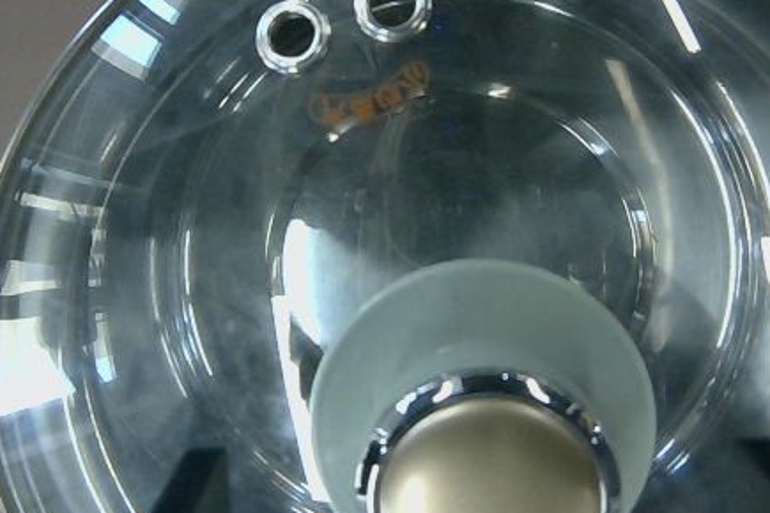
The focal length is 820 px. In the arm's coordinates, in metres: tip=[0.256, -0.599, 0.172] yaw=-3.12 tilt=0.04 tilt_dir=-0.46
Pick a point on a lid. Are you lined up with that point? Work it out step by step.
Lid: at (369, 149)
Going straight down, the gripper lands at: (473, 459)
Error right in the image ≈ -0.030 m
Error up in the image ≈ 0.053 m
Image right, in the arm's axes = (cos(yaw), sin(yaw)) = (cos(-3.12), sin(-3.12)) = (-1.000, -0.022)
Image up, in the arm's axes = (-sin(yaw), cos(yaw)) = (0.022, -1.000)
Move = error right · image right + error up · image up = -0.030 · (-1.000, -0.022) + 0.053 · (0.022, -1.000) = (0.031, -0.052) m
Goal = tip + move = (0.256, -0.599) + (0.031, -0.052) = (0.287, -0.651) m
Length of the move = √(0.031² + (-0.052)²) = 0.061 m
Lined up (within 0.02 m)? 0.061 ≥ 0.02, so no
